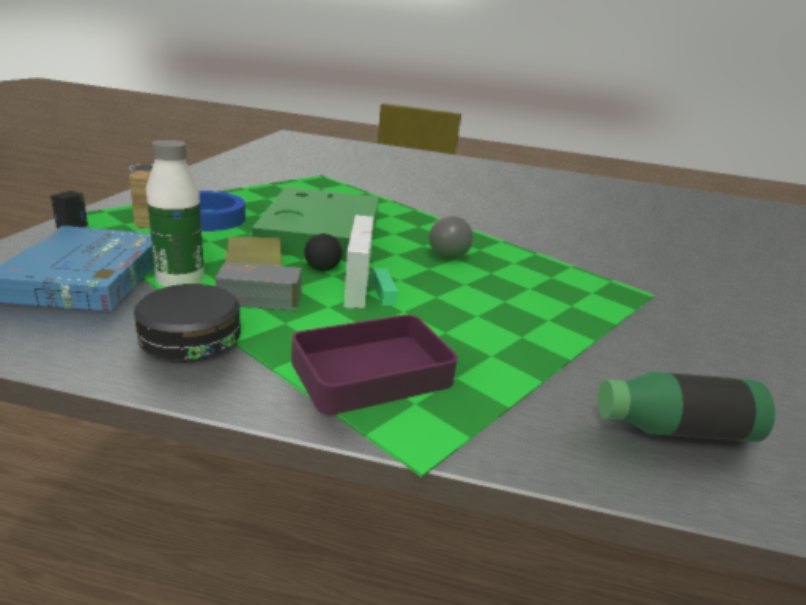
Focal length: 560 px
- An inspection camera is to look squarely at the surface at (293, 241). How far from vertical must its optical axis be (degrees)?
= 90
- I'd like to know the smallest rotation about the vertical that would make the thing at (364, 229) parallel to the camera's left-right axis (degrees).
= 90
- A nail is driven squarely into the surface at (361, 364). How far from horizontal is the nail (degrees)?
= 90
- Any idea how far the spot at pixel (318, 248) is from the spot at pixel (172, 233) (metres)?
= 0.151
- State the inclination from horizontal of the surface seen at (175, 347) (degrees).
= 90
